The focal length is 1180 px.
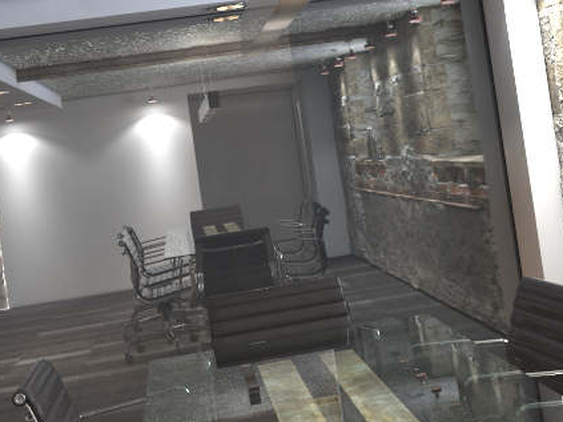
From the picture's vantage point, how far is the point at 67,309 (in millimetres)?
5777

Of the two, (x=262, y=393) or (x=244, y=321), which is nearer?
(x=262, y=393)

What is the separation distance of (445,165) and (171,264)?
143 cm

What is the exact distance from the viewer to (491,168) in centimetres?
590

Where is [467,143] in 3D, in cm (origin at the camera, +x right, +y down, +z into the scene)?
(94, -34, 589)

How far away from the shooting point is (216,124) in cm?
580

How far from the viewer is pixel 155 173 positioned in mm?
5785

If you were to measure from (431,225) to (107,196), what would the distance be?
1.60m

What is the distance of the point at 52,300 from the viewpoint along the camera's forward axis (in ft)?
18.9

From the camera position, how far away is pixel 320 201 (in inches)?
230

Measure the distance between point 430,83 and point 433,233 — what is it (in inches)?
29.6

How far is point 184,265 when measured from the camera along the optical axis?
5.82m

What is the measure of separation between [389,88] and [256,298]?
197 cm

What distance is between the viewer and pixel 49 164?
18.8 ft

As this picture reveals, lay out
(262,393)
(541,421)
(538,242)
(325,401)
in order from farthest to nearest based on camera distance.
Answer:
(538,242)
(262,393)
(325,401)
(541,421)

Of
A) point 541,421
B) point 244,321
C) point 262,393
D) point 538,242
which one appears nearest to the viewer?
point 541,421

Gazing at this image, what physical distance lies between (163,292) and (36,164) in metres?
0.86

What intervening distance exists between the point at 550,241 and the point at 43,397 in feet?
10.3

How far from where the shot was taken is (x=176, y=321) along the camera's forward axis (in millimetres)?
5826

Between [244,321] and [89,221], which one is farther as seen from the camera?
[89,221]

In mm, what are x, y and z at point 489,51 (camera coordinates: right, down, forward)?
(1050, -805, 5876)

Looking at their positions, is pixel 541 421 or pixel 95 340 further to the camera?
pixel 95 340

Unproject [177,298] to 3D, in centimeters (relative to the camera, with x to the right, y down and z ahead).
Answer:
(-50, 42, 582)
